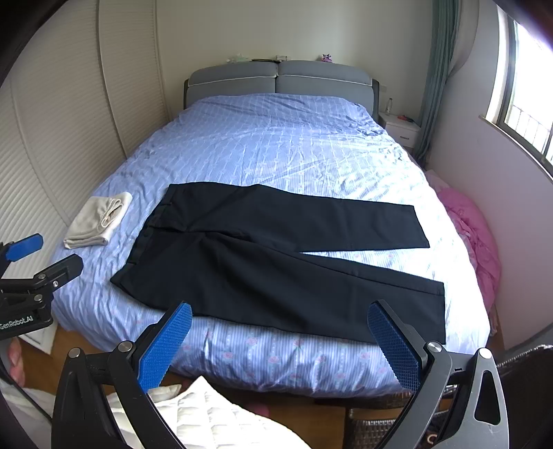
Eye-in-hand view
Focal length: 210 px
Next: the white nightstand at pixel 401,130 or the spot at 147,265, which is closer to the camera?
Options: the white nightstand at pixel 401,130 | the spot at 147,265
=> the spot at 147,265
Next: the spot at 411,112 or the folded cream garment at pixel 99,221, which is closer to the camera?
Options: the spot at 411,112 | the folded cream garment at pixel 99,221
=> the folded cream garment at pixel 99,221
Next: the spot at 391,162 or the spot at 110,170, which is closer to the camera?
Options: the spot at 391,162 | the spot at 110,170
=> the spot at 391,162
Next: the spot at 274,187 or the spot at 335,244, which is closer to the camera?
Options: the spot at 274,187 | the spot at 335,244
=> the spot at 335,244
